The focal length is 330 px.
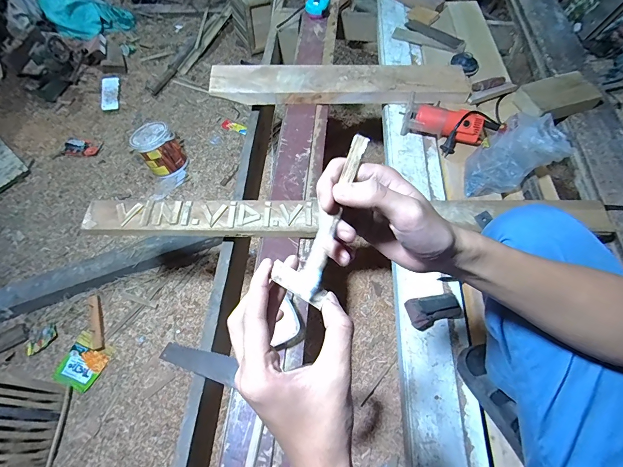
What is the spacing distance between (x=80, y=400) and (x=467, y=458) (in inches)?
49.01

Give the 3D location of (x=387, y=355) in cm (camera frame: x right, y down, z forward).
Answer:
(23.4, 37.8, 103.2)

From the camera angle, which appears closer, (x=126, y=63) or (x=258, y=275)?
(x=258, y=275)

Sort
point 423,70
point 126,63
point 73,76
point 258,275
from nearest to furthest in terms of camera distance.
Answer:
point 258,275 < point 423,70 < point 73,76 < point 126,63

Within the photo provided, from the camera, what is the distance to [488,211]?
0.747 m

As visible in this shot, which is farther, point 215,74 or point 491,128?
point 215,74

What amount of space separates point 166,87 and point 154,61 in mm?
286

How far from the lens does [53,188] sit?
163.3 cm

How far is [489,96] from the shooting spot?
98.0cm

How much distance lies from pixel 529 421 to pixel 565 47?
1.228 meters

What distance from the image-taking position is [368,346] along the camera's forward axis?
106.1cm

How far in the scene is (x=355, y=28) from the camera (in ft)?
4.415

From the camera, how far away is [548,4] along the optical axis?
3.997ft

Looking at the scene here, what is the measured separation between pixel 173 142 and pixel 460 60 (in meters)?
1.204

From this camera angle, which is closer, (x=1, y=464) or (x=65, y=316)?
(x=1, y=464)

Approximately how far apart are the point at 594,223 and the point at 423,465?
2.071 ft

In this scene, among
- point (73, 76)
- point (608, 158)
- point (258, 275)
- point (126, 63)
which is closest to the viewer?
point (258, 275)

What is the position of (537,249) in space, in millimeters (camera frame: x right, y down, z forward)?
(241, 17, 356)

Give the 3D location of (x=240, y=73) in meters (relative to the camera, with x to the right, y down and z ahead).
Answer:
(-0.209, -0.476, 0.990)

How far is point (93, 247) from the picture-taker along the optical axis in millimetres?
1481

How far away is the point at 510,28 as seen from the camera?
49.18 inches

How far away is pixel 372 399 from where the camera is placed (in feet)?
3.252

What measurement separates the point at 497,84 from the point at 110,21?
2471 millimetres
